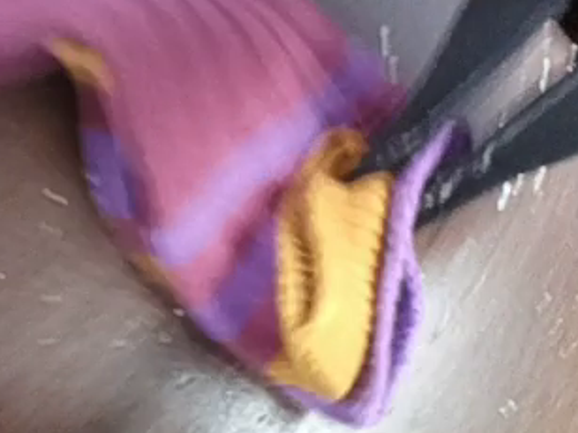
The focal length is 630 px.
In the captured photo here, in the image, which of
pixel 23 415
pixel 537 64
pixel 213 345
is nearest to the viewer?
pixel 23 415

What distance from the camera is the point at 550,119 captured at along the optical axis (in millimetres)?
120

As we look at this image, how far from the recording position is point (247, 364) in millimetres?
133

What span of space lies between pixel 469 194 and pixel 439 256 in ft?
0.132

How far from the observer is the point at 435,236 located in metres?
0.170

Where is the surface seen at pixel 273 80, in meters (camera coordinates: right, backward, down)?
(-0.004, -0.152, -0.033)

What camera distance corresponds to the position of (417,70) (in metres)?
0.185

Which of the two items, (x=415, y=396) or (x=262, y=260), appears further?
(x=415, y=396)

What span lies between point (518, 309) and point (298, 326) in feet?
0.294

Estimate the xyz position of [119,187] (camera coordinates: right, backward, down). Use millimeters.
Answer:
(-35, -129, -6)

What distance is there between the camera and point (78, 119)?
133mm

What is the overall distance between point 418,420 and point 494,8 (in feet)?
0.324

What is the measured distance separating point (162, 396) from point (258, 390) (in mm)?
22

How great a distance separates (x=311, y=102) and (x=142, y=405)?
0.270 feet

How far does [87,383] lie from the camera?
12.0 centimetres

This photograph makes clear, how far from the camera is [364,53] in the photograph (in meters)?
0.175

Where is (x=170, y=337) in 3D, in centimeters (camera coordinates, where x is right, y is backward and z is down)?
(-2.5, -13.0, 2.6)

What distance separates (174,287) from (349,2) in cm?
10.3

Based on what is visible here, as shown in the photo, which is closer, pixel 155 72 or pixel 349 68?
pixel 155 72

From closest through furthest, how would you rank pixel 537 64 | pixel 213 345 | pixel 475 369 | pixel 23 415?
pixel 23 415
pixel 213 345
pixel 475 369
pixel 537 64

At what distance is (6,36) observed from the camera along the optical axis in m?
0.126

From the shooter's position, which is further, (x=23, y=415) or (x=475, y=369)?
(x=475, y=369)

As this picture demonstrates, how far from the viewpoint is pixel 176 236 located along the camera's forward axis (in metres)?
0.127
